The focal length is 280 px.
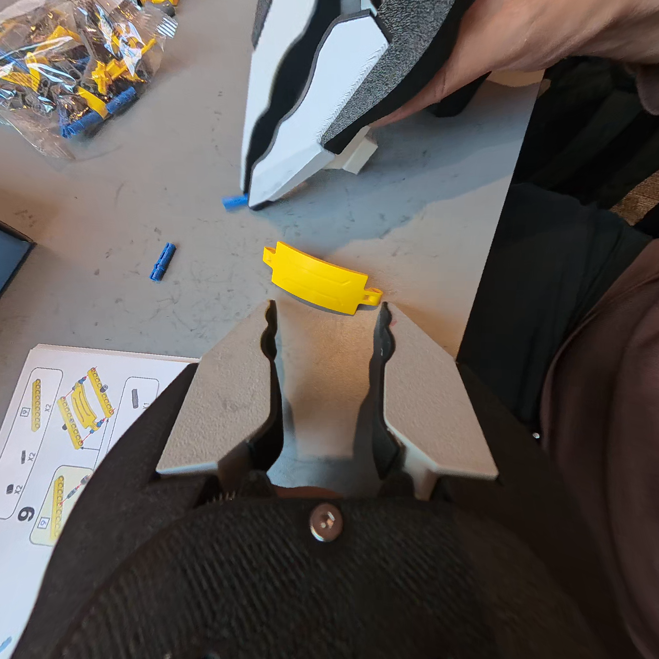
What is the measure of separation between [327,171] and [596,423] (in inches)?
9.77

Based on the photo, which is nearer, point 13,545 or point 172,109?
point 13,545

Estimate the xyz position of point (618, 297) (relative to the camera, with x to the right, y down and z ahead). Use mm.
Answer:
(246, -28, 236)

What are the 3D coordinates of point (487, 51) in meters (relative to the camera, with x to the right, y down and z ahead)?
(0.066, -0.115, 0.115)

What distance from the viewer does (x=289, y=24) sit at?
4.62 inches

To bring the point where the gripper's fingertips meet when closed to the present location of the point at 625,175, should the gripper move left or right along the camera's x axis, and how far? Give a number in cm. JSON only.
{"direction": "right", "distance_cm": 60.4}

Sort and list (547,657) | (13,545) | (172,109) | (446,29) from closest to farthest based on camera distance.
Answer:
1. (547,657)
2. (446,29)
3. (13,545)
4. (172,109)

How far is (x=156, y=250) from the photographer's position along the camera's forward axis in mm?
168

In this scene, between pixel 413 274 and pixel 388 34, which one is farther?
pixel 413 274

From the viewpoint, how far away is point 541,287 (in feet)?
0.78

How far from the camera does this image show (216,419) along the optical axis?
73 millimetres

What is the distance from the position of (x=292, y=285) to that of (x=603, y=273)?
28.2 cm

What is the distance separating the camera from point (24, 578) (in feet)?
0.40

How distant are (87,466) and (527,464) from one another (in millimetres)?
186

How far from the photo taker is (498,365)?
24.3cm

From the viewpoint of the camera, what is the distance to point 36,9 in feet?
0.60

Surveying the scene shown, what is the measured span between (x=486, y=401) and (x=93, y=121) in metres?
0.28

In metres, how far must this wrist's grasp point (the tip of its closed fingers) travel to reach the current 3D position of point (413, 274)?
0.05

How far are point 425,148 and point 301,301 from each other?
13.0cm

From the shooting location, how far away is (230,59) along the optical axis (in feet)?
0.67

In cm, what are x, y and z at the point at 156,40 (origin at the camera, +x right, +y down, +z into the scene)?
(-11.7, -19.6, 18.8)

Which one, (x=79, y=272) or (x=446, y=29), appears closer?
(x=446, y=29)

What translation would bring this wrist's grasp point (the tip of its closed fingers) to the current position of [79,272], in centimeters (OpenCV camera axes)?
(-15.0, -1.9, 1.4)

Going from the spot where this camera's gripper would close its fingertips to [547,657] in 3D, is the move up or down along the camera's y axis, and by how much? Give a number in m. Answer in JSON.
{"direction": "down", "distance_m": 0.059}

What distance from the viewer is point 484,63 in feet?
0.39

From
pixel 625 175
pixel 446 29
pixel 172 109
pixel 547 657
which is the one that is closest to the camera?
pixel 547 657

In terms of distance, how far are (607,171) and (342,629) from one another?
2.825ft
